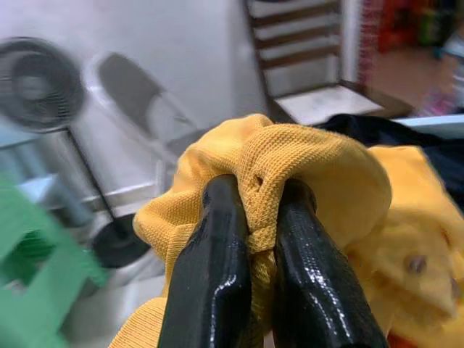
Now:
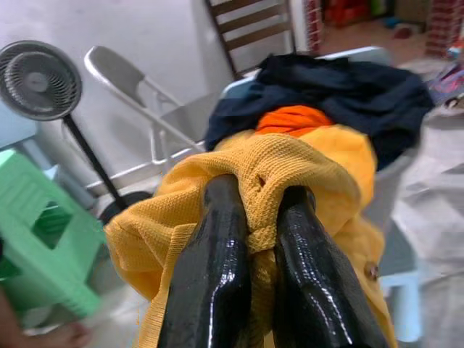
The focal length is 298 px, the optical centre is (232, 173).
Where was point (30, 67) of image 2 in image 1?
[24, 69]
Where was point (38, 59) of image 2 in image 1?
[37, 61]
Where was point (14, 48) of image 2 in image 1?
[9, 44]
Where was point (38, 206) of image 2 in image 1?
[13, 236]
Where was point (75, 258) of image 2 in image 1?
[50, 302]
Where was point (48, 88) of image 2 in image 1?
[42, 96]
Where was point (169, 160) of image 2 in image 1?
hidden
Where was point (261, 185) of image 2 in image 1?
moved
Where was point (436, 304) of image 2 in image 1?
out of view
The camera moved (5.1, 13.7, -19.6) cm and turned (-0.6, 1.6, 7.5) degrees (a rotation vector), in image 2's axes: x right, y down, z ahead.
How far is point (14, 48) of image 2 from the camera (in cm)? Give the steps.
Same point in image 1: (9, 44)
Lens distortion: small
Without the rotation = (9, 44) rotated by (0.6, -1.6, -7.5) degrees = (-21, 69)
Disparity in x = -21 − 14 = -35 px
Pixels from centre = -21 − 232 = -253 px
Depth = (focal length × move right − pixels from centre × move ahead) ÷ disparity = (298 × 5.1 − (-253) × (-19.6)) ÷ (-35) = (1519.8 − 4958.8) ÷ (-35) = -3439 ÷ (-35) = 98.3 cm
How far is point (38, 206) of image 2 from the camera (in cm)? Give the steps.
Same point in image 1: (13, 236)
Lens distortion: small
Without the rotation = (13, 236) rotated by (0.6, -1.6, -7.5) degrees = (11, 263)
Disparity in y = 263 − 206 = 57 px
Pixels from centre = 263 − 173 = 90 px
Depth = (focal length × move down − pixels from centre × move ahead) ÷ disparity = (298 × 13.7 − 90 × (-19.6)) ÷ 57 = (4082.6 − (-1764)) ÷ 57 = 5846.6 ÷ 57 = 102.6 cm
